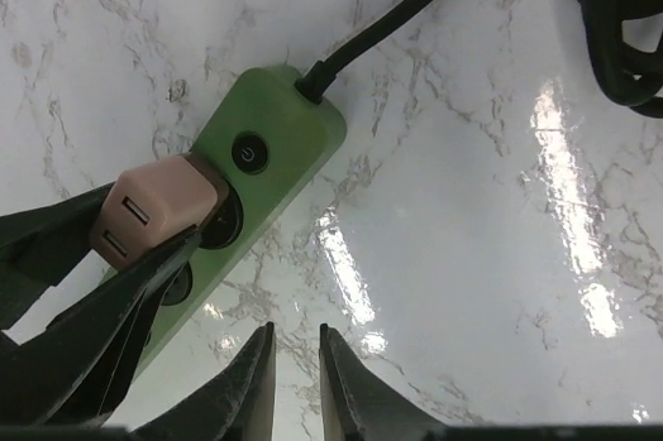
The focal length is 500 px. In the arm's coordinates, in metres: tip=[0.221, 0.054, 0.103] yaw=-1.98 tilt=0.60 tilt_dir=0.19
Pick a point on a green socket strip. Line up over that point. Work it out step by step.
Green socket strip: pixel (266, 156)
Where the gripper would land: (371, 241)
Error right in the image ≈ -0.039 m
Error up in the image ≈ 0.042 m
Image right, in the arm's axes = (cos(yaw), sin(yaw)) = (cos(-1.98), sin(-1.98)) = (-0.398, -0.917)
Image up, in the arm's axes = (-sin(yaw), cos(yaw)) = (0.917, -0.398)
Move = error right · image right + error up · image up = -0.039 · (-0.398, -0.917) + 0.042 · (0.917, -0.398) = (0.054, 0.019) m
New position = tip + move = (0.221, 0.054) + (0.054, 0.019) = (0.275, 0.073) m
Length of the move = √(0.054² + 0.019²) = 0.057 m
Already lined up (within 0.02 m)? 0.057 ≥ 0.02, so no
